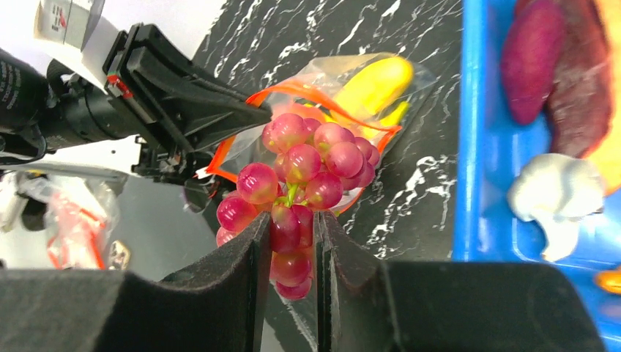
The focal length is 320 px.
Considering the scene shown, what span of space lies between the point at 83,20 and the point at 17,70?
71mm

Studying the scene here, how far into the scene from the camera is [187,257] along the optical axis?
2.078ft

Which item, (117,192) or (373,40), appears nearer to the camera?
(373,40)

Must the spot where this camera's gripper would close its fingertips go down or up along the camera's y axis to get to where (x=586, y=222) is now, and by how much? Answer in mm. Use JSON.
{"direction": "down", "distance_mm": 23}

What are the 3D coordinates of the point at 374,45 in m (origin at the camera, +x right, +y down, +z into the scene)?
(0.092, -0.193, 0.457)

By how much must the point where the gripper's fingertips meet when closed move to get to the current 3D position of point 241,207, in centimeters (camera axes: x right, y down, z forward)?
(-2.5, -0.3, 0.4)

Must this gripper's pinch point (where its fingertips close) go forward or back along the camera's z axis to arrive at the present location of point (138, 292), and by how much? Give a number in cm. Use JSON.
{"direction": "back", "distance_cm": 11.3}

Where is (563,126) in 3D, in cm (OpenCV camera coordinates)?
(24.2, -5.0, 30.0)

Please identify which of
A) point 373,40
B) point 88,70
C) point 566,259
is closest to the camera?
point 88,70

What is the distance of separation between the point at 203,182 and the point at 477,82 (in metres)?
0.48

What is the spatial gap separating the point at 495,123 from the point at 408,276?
1.064 feet

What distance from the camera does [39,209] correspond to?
1.29 meters

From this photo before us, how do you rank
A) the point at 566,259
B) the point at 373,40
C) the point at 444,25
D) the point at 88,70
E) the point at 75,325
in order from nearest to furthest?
the point at 75,325
the point at 88,70
the point at 566,259
the point at 444,25
the point at 373,40

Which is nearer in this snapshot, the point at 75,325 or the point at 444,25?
the point at 75,325

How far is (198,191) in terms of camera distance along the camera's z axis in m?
0.63

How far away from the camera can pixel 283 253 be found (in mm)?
142

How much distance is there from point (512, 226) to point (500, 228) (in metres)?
0.02

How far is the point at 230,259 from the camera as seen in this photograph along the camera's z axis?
0.08 meters

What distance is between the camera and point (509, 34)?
30.1 centimetres

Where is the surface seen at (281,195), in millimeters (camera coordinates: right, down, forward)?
(-14, 8, 156)

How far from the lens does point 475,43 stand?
0.26 meters

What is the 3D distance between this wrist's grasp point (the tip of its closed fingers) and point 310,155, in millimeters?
30

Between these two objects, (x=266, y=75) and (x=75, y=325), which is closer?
(x=75, y=325)

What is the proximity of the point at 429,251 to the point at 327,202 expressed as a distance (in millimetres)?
275

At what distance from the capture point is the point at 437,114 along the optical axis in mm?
393

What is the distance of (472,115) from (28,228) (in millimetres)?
1886

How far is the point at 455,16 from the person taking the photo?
1.302ft
